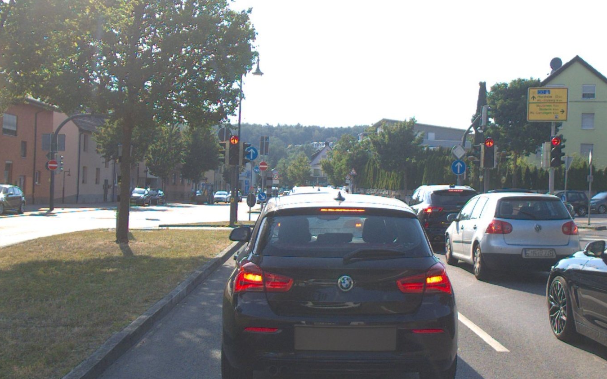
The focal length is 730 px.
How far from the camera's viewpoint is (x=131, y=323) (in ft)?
24.3

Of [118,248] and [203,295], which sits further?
[118,248]

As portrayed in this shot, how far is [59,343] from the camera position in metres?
6.39

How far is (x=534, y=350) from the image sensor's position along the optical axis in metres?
6.98

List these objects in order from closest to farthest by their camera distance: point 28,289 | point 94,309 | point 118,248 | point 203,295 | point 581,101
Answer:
point 94,309, point 28,289, point 203,295, point 118,248, point 581,101

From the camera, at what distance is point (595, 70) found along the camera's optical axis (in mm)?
68374

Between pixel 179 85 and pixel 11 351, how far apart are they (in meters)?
11.4

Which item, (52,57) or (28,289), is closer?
(52,57)

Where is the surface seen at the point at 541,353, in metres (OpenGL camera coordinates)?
(2.24, -1.47, -6.83)

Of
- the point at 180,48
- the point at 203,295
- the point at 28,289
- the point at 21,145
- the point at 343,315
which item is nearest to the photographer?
the point at 343,315

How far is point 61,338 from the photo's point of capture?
257 inches

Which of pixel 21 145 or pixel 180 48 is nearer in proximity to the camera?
pixel 180 48

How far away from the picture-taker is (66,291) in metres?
9.60

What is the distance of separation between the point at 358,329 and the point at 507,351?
8.42 ft

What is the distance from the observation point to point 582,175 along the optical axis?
55.4 metres

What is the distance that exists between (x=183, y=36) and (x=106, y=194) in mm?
56433

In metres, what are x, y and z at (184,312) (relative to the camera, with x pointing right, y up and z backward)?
(-1.44, -1.42, -8.82)

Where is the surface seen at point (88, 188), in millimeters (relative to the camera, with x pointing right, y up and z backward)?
(-18792, 76, -63757)

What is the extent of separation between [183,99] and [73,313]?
9.34 m

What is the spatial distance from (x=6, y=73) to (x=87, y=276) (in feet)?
16.1

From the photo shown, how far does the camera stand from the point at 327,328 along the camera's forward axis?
15.9ft

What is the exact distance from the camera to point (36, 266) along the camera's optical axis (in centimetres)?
1270

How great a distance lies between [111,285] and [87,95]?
21.2ft
